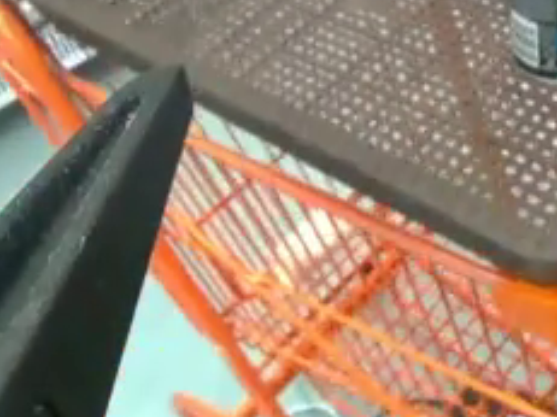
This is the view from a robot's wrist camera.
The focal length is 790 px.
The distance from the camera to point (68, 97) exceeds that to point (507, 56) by 8 centimetres.
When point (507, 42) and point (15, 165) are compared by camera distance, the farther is point (15, 165).
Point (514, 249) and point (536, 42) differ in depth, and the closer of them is point (514, 249).
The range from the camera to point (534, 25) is 45 centimetres.
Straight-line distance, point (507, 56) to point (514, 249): 20 centimetres.
